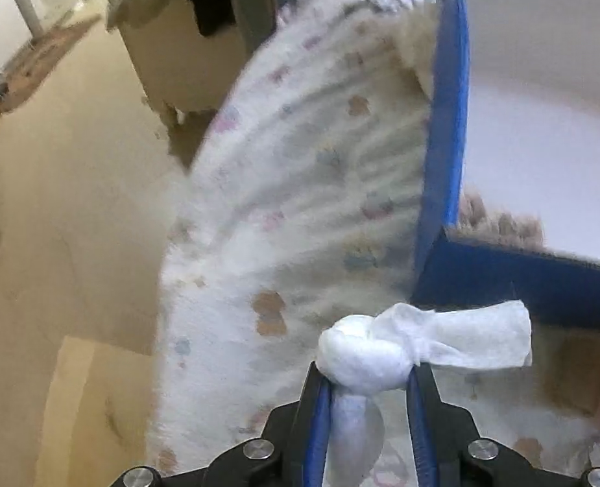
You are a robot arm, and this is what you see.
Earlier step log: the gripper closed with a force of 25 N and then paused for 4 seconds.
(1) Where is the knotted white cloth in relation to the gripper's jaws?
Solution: The knotted white cloth is between the two jaws of the gripper.
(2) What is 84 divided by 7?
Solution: 12
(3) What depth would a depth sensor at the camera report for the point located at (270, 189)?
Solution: 0.291 m
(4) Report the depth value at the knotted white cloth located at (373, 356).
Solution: 0.104 m
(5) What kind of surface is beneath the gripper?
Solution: A pale fabric with a faded print
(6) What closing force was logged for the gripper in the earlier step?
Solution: 25 N
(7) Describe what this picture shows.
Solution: A gripper holds a knotted piece of white cloth above a patterned sheet, with a blue-sided box nearby.
